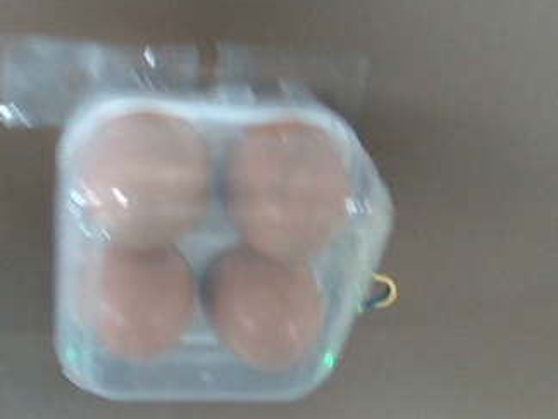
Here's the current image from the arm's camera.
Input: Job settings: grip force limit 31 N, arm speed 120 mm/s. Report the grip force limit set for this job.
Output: The grip force limit is 31 N.
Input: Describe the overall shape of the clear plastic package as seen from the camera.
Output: It looks roughly square with rounded corners.
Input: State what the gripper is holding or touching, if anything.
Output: No gripper fingers are visible, so nothing can be seen being held or touched.
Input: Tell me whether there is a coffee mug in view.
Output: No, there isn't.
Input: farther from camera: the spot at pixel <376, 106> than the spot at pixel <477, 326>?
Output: no
